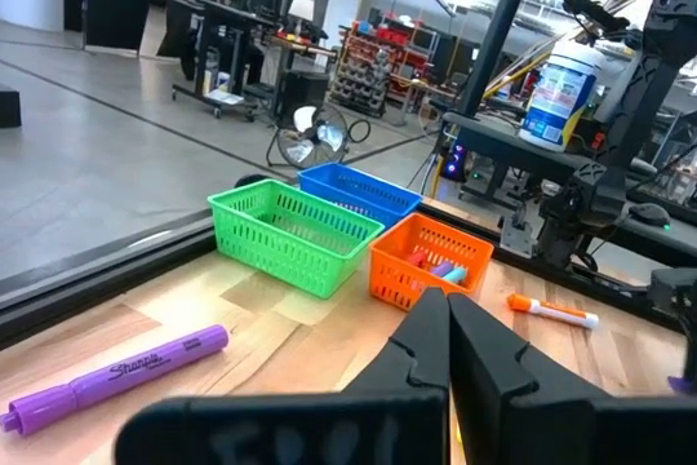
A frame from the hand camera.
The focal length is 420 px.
Need the left-right offset of the purple marker at (54, 402) wrt the fingertips. -> Left by 20.0 cm.
To have my jaws aim straight at the purple marker at (54, 402), which way in my camera view: up or down? -> Down.
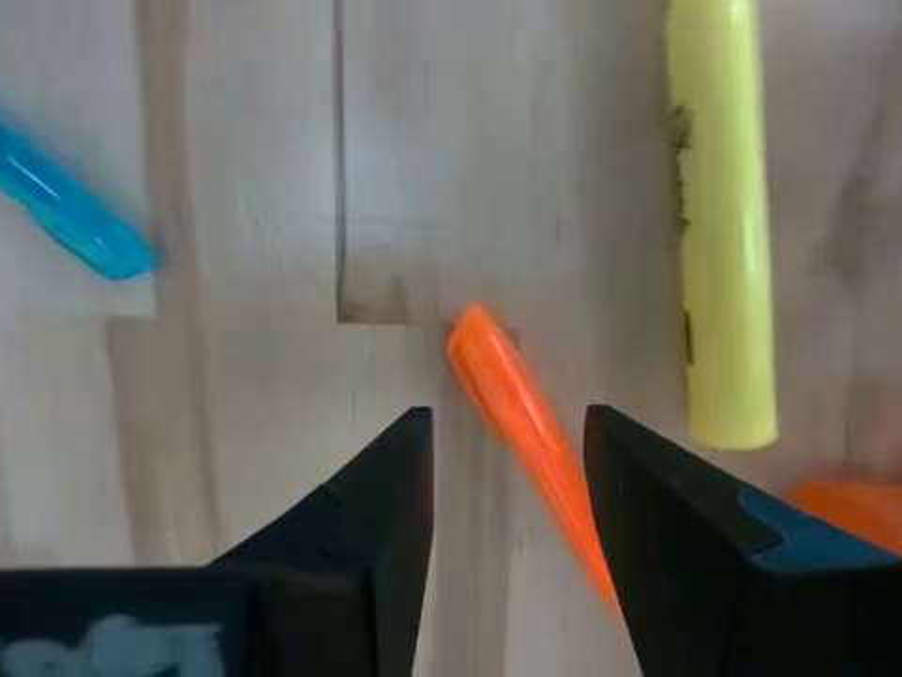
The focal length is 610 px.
Need the left-right offset of the blue marker at (83, 224) wrt the fingertips. -> Left by 9.4 cm.
To have my jaws aim straight at the yellow highlighter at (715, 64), which way in my camera view: up or down? -> Up.
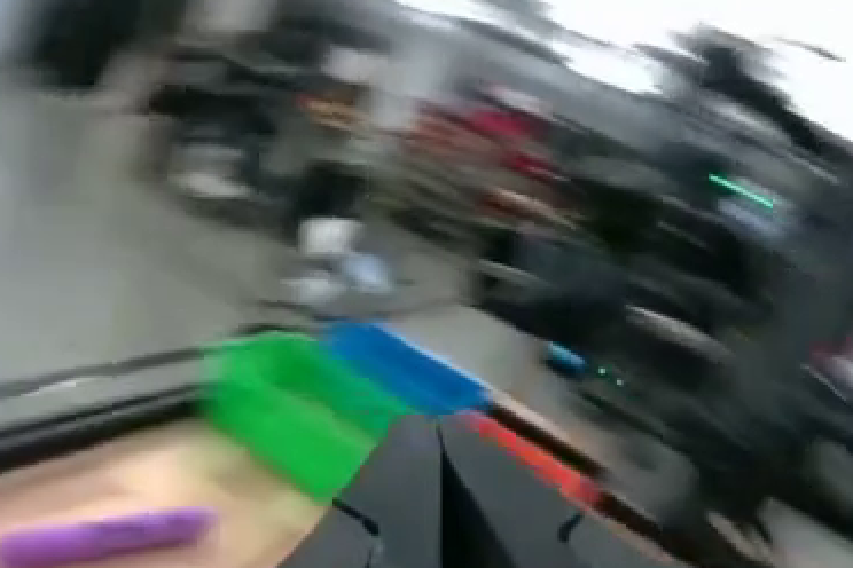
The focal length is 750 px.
Need the left-right offset of the purple marker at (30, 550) wrt the fingertips. -> Left by 15.4 cm.
To have my jaws aim straight at the purple marker, which way in my camera view: up or down? -> Down.
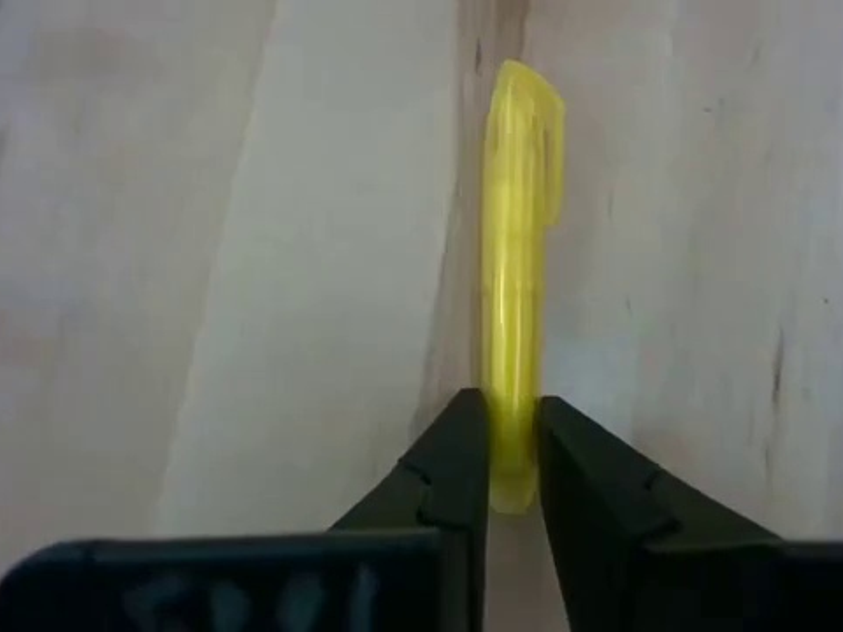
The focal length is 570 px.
To have my jaws aim straight at the yellow marker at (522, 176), which way in my camera view: up or down? -> Up.
